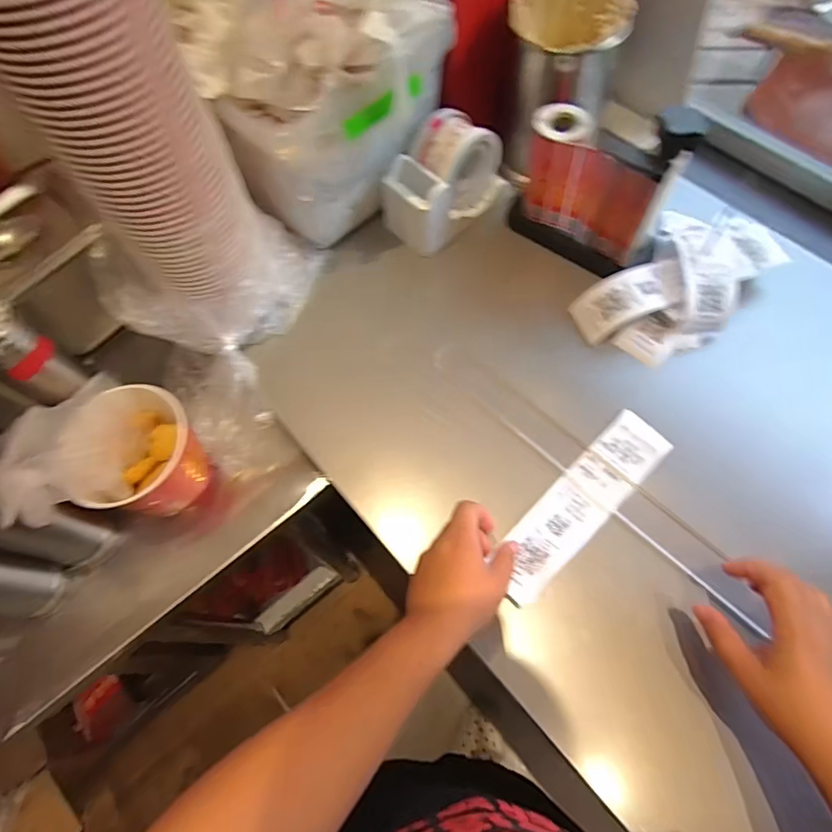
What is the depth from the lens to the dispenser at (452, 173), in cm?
60.7
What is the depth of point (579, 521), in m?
0.474
